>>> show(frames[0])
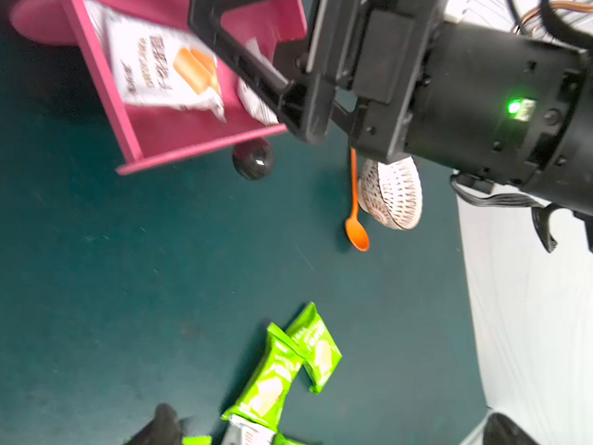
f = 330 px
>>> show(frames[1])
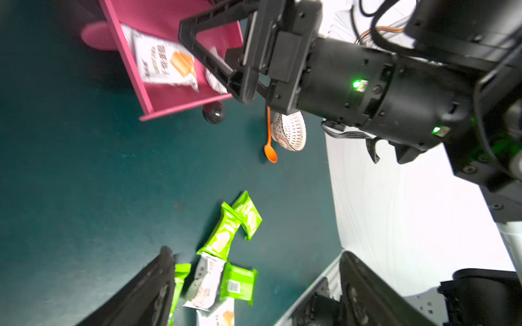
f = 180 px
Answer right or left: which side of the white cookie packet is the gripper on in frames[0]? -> right
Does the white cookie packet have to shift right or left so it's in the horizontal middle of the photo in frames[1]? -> right
